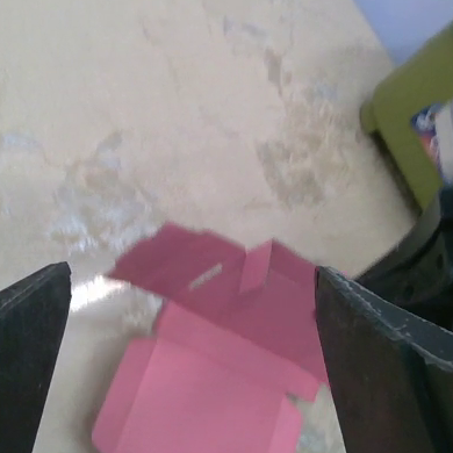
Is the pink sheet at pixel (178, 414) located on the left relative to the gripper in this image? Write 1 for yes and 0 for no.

1

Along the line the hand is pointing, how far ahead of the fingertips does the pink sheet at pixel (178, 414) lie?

About 0.015 m.

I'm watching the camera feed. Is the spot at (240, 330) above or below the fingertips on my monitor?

Below.

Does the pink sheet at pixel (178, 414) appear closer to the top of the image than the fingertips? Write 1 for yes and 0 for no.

0.

